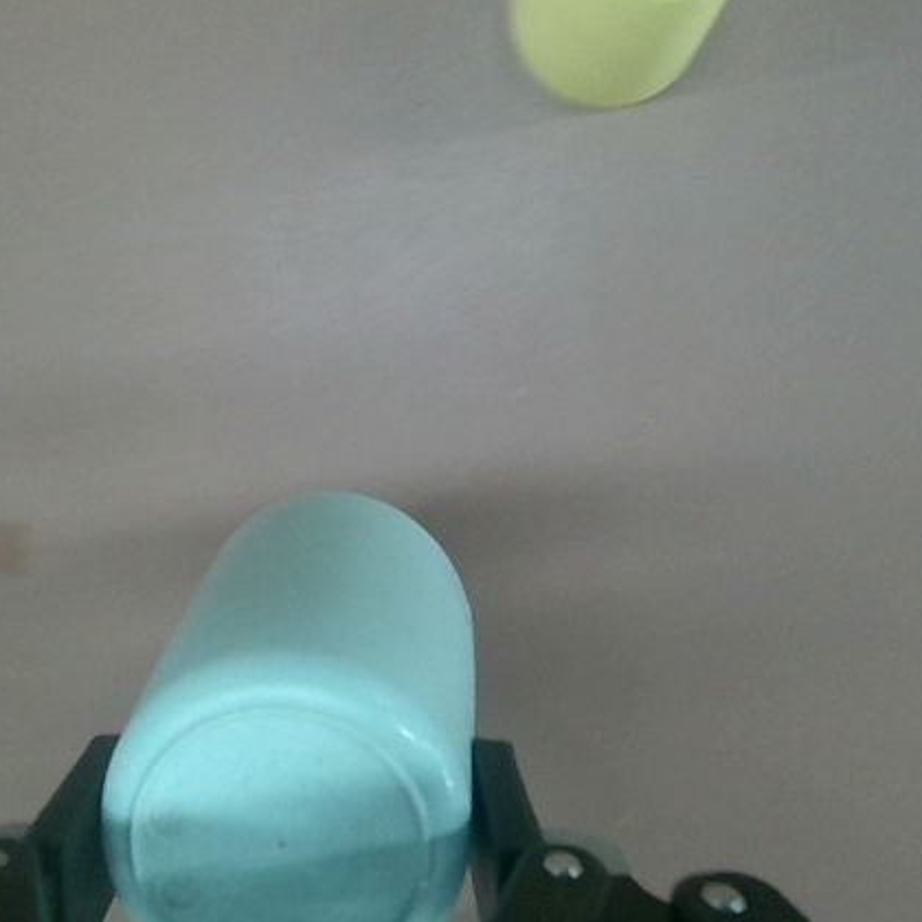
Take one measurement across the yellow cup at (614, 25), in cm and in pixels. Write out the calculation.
True span ~ 7.7 cm
Edges: (508, 25), (712, 25)
Apparent span = 712 - 508 = 204 px
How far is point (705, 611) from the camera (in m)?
0.354
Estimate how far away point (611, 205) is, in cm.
33.6
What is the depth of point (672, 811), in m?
0.365
